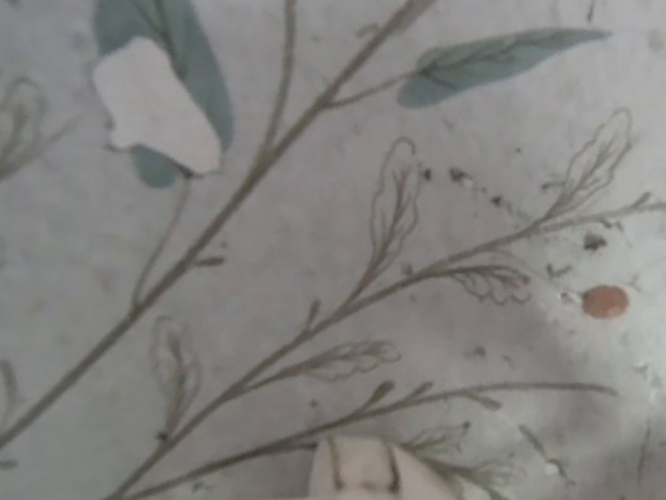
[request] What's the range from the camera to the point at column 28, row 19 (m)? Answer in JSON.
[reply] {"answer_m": 0.078}
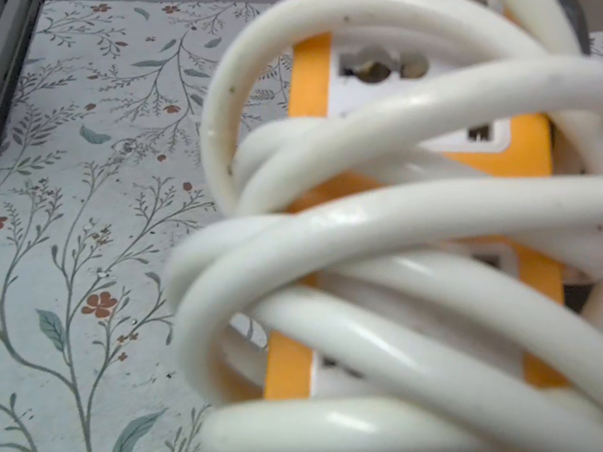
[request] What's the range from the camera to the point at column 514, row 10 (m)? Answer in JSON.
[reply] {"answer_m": 0.077}
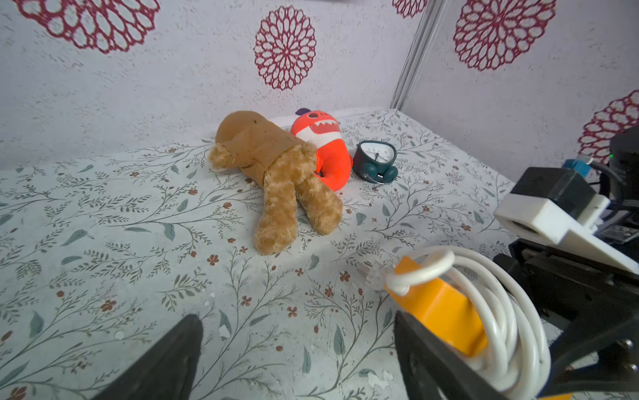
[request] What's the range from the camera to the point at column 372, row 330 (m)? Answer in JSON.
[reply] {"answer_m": 0.283}
